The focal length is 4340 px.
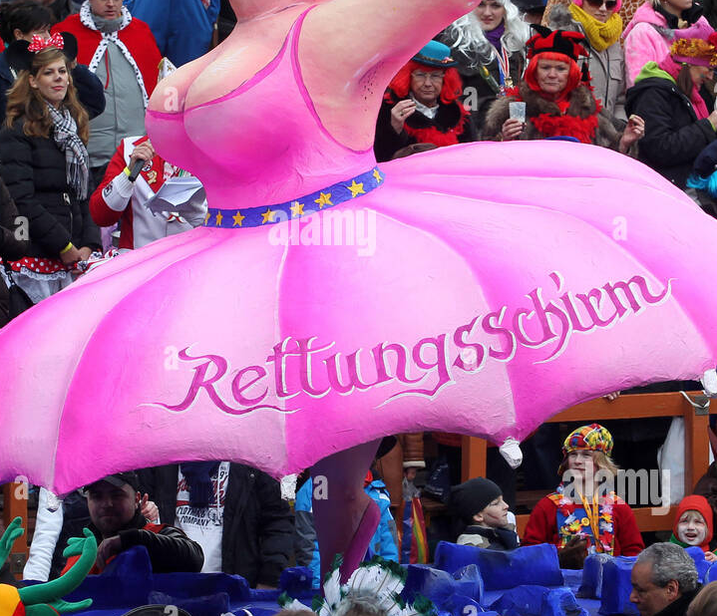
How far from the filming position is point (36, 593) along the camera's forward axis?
12.9m

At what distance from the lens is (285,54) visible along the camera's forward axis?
41.6 ft

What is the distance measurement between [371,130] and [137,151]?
5.72 meters

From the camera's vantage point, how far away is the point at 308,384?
1178 centimetres

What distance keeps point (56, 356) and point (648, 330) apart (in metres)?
1.76

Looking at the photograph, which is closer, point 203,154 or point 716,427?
point 203,154

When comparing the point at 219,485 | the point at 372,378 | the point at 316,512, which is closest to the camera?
the point at 372,378

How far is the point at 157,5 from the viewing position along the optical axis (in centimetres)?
2315

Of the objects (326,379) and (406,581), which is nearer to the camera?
(326,379)

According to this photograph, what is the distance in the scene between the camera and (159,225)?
1982 centimetres

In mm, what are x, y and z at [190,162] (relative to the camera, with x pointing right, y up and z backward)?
(-507, 439, -13134)

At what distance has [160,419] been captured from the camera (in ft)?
38.7

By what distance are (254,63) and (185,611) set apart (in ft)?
7.50

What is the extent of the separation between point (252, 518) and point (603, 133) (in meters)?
4.31

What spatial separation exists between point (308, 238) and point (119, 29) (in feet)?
32.1

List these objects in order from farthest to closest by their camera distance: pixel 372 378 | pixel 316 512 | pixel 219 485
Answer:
pixel 219 485 > pixel 316 512 > pixel 372 378

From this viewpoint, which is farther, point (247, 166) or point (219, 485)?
point (219, 485)

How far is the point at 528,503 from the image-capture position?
2000cm

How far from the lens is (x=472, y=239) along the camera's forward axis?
12322 millimetres

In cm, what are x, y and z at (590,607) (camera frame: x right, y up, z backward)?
(82, -106, -1539)

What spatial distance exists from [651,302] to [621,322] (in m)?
0.14

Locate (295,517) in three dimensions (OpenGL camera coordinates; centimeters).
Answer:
(-26, -86, -1771)

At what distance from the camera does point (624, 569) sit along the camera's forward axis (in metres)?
15.4
